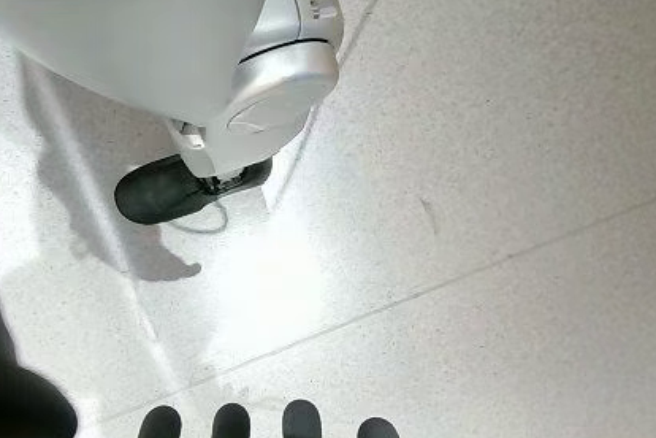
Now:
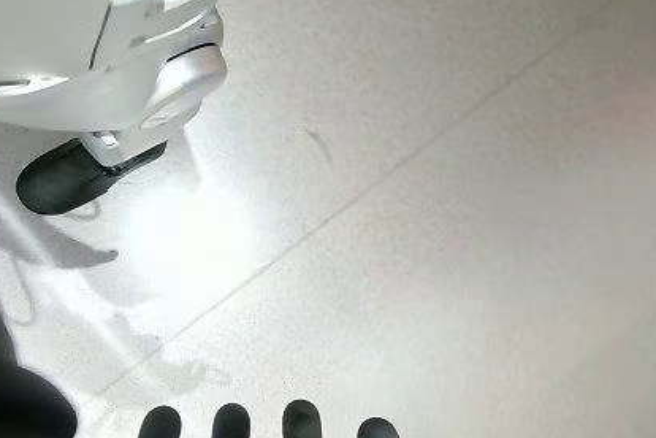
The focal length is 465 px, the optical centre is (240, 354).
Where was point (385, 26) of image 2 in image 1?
[532, 111]
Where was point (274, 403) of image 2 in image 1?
out of view
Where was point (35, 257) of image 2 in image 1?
[110, 257]
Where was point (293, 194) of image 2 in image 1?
[389, 259]
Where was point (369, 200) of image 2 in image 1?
[470, 285]
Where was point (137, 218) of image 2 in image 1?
[220, 243]
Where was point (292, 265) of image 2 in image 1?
[367, 332]
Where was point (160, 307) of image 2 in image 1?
[218, 338]
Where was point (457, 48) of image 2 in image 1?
[606, 150]
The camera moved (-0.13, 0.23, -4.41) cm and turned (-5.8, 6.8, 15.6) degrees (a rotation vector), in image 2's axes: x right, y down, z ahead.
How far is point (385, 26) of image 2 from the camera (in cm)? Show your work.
In image 1: (532, 111)
Lens distortion: small
Corrected for the turn = (532, 111) rotated by (5.8, -6.8, -15.6) degrees = (396, 0)
Disparity in y = 0 - 26 = -26 px
Pixels from centre = 0 - 354 = -354 px
Depth = (focal length * move down - pixels from centre * move ahead) / disparity = (465 * 0.23 - (-354) * (-4.41)) / (-26) = (106.95 - 1561.14) / (-26) = -1454.19 / (-26) = 55.9 cm
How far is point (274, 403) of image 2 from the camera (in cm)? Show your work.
In image 1: out of view, so can't triangulate
Depth by eye ~ 62.5 cm
